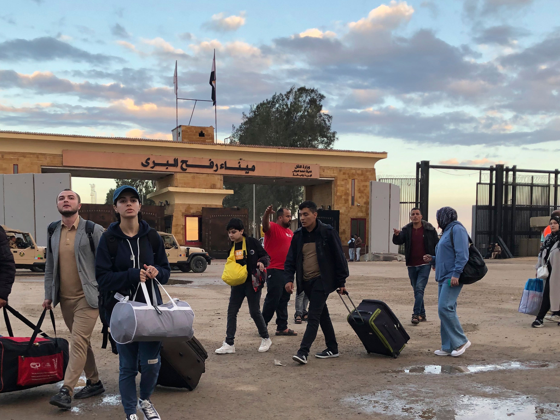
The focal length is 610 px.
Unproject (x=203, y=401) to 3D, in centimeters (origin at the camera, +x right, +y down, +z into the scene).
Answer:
(-65, 161, 506)

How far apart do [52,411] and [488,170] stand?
33804 millimetres

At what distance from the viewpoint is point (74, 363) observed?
4768 millimetres

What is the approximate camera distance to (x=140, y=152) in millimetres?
34514

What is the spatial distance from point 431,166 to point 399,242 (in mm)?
25806

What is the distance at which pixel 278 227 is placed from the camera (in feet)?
28.9

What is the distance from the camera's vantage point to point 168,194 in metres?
35.6

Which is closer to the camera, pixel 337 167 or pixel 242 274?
pixel 242 274

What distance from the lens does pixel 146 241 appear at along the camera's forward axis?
4.36 m

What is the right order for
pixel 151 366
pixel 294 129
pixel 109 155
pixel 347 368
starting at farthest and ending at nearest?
pixel 294 129 > pixel 109 155 > pixel 347 368 > pixel 151 366

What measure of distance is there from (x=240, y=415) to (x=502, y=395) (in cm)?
229

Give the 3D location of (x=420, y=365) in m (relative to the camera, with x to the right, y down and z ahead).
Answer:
(1.49, 1.65, 6.44)

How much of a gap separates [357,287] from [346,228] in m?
21.9

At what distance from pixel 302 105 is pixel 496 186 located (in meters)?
22.6

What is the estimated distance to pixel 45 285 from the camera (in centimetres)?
485

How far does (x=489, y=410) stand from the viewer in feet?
15.6

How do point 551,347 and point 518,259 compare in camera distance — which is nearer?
point 551,347

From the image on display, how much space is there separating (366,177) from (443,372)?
33.6 meters

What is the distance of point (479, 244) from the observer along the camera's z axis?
1420 inches

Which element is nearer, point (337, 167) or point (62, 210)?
point (62, 210)

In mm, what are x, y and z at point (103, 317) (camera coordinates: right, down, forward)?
(-1311, 795, 4452)

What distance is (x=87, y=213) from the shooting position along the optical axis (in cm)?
3080

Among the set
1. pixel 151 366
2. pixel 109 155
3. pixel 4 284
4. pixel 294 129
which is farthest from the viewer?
pixel 294 129
